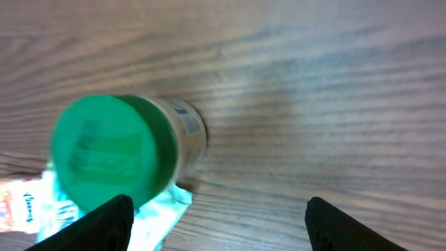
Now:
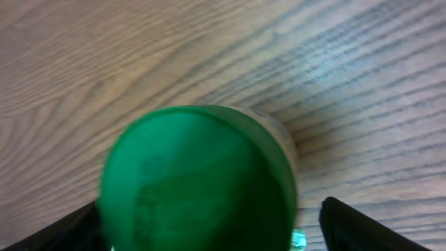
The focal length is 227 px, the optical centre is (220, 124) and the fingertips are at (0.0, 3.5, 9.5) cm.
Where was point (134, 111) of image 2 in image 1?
[99, 73]
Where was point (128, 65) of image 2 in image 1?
[102, 33]
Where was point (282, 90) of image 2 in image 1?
[211, 95]
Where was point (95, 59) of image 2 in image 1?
[75, 16]
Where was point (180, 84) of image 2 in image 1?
[141, 64]
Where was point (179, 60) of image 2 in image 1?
[145, 45]
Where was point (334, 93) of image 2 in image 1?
[244, 110]
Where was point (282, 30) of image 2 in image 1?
[225, 52]
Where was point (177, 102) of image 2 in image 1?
[134, 78]
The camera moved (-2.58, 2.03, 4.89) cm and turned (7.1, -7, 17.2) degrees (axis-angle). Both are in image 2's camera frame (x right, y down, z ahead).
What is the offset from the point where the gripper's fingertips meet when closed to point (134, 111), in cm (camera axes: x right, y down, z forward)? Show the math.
Match in image 1: (99, 73)
Lens distortion: small
Without the rotation = (99, 73) rotated by (-7.1, 7, -17.2) degrees = (128, 135)
Shift in y = 135 − 111 = 24 px
Pixels from centre = 135 − 124 = 11 px
Depth = (focal length × move down − pixels from centre × move ahead) / shift = (227 × 2.03 − 11 × 4.89) / 24 = (460.81 − 53.79) / 24 = 407.02 / 24 = 17.0 cm
Right of the camera = (x − centre x) × depth / focal length = (134 − 220) × 17.0 / 227 = -6.4 cm
Down from the camera = (y − centre y) × depth / focal length = (111 − 124) × 17.0 / 227 = -1.0 cm
From the fingertips = (right, down, depth) − fingertips = (-6.4, -1.0, 17.0) − (0.0, 3.5, 9.5) = (-6.4, -4.5, 7.5) cm
Between the fingers? no
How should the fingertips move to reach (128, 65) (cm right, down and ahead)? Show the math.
Match in image 1: (102, 33)
Lens distortion: small
Without the rotation = (102, 33) rotated by (-7.1, 7, -17.2) degrees = (123, 99)
Shift in y = 99 − 65 = 34 px
Pixels from centre = 99 − 124 = -25 px
Depth = (focal length × move down − pixels from centre × move ahead) / shift = (227 × 2.03 − (-25) × 4.89) / 34 = (460.81 − (-122.25)) / 34 = 583.06 / 34 = 17.1 cm
Right of the camera = (x − centre x) × depth / focal length = (128 − 220) × 17.1 / 227 = -6.9 cm
Down from the camera = (y − centre y) × depth / focal length = (65 − 124) × 17.1 / 227 = -4.4 cm
From the fingertips = (right, down, depth) − fingertips = (-6.9, -4.4, 17.1) − (0.0, 3.5, 9.5) = (-6.9, -7.9, 7.6) cm
Between the fingers? no
